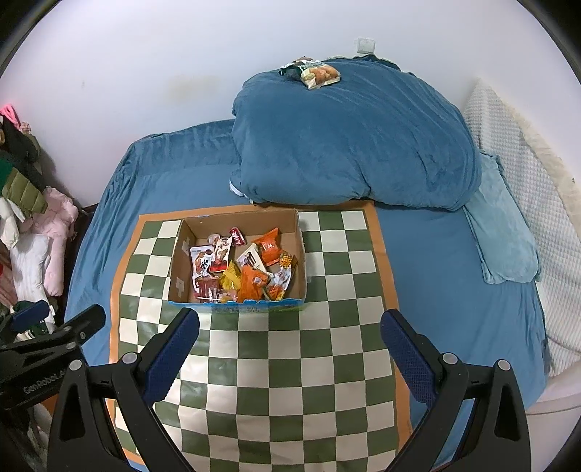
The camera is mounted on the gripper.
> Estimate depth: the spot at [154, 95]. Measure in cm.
82.9 centimetres.
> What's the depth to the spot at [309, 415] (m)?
0.429 metres.
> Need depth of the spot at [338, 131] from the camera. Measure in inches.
21.5 inches.
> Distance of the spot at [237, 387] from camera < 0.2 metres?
Nope.
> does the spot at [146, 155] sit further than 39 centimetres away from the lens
Yep.
